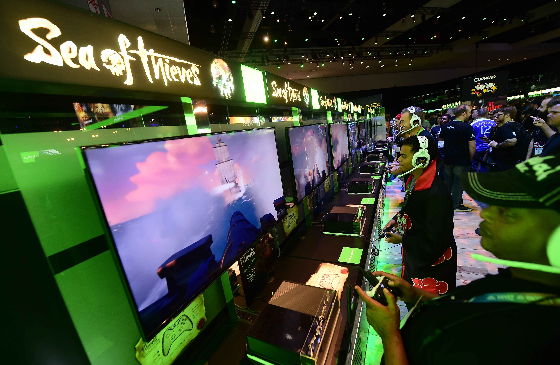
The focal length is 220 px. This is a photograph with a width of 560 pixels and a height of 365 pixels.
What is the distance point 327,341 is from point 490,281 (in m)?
0.69

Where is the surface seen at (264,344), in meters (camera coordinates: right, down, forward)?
(-0.07, 0.72, 0.97)

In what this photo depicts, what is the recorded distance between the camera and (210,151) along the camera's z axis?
3.81ft

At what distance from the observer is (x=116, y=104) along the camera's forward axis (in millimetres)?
1041

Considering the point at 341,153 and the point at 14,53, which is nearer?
the point at 14,53

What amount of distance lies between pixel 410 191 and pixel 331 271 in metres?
1.10

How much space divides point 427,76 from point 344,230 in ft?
65.9

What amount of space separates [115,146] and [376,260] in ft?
11.0

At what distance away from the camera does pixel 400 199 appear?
17.3ft

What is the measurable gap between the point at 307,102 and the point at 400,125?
12.0 ft

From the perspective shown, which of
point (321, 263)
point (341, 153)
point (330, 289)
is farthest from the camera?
point (341, 153)

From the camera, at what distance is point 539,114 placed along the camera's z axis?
4.80 metres

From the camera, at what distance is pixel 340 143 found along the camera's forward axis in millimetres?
3783

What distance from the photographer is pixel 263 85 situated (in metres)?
2.11

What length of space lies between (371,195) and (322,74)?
14524 millimetres

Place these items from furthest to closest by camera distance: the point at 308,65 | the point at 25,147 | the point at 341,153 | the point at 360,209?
1. the point at 308,65
2. the point at 341,153
3. the point at 360,209
4. the point at 25,147

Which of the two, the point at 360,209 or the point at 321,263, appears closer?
the point at 321,263

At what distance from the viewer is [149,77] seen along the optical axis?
1.02 metres

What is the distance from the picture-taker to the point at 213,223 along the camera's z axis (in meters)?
1.17

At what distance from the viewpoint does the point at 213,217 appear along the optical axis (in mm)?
1166

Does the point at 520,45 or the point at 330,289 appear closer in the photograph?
the point at 330,289

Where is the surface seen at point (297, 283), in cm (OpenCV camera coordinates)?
(11, 62, 135)

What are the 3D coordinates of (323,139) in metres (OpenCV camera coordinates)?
(0.59, -0.57, 2.92)
